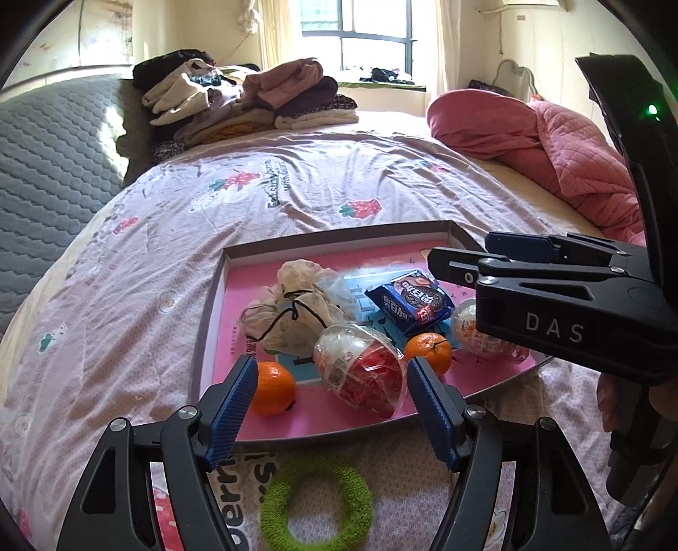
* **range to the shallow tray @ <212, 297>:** 243 mm.
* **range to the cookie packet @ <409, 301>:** 221 mm.
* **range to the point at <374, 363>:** 154 mm.
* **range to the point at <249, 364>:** 107 mm.
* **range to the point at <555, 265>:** 77 mm.
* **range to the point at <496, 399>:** 172 mm.
